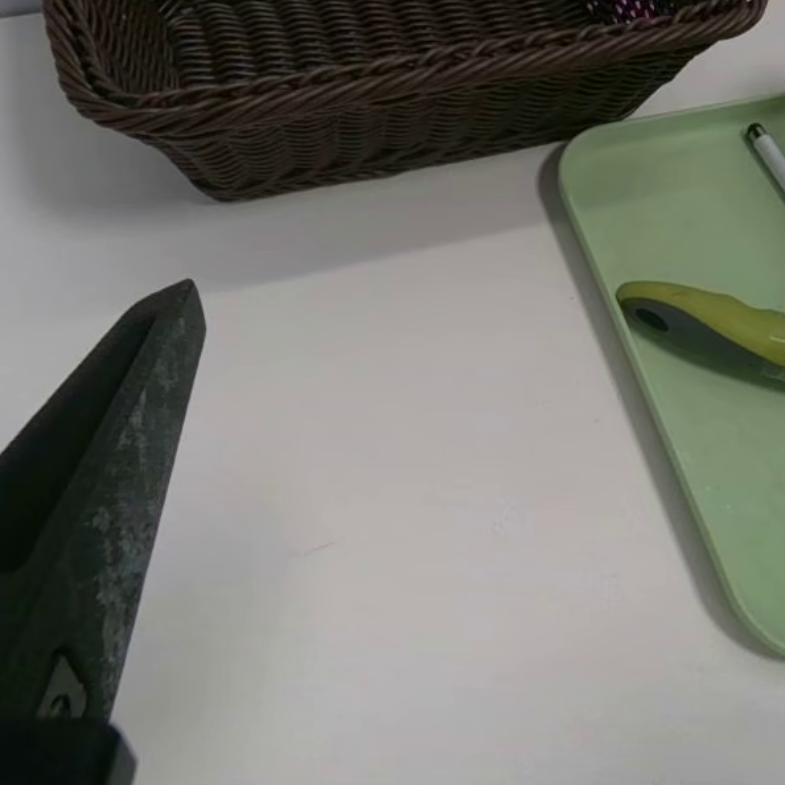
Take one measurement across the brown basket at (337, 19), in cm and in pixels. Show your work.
Actual span ~ 28.2 cm
Opposite edges: (46, 29), (747, 29)
Span in the image = 747 - 46 = 701 px
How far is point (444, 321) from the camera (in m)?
0.388
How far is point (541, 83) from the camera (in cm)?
37.4
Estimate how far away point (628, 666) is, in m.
0.316
